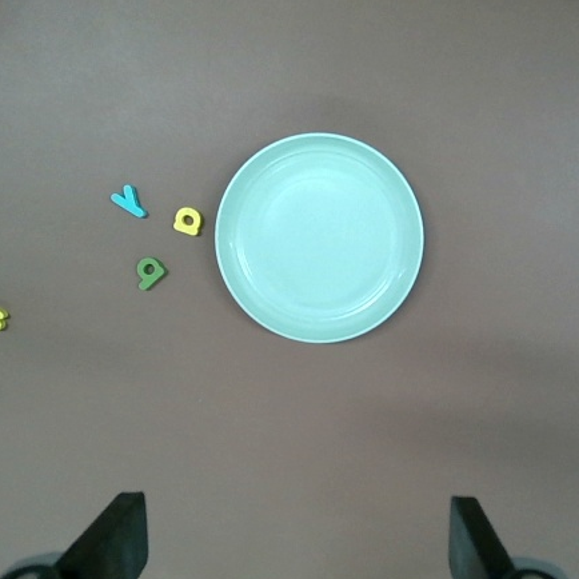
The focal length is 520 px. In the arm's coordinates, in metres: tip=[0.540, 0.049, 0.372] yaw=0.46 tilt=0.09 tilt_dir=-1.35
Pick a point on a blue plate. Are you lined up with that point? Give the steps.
Blue plate: pixel (320, 220)
Going straight down, the gripper lands at: (330, 304)
Gap right in the image ≈ -0.007 m
Gap up in the image ≈ 0.084 m
Image right, in the arm's axes = (cos(yaw), sin(yaw)) = (cos(0.46), sin(0.46)) = (0.896, 0.444)
Image up, in the arm's axes = (-sin(yaw), cos(yaw)) = (-0.444, 0.896)
Move = gap right × image right + gap up × image up = -0.007 × (0.896, 0.444) + 0.084 × (-0.444, 0.896) = (-0.044, 0.072) m
New position = tip + move = (0.540, 0.049) + (-0.044, 0.072) = (0.496, 0.121) m
Distance to move = √((-0.044)² + 0.072²) = 0.084 m
Lined up (within 0.02 m)? 0.084 ≥ 0.02, so no
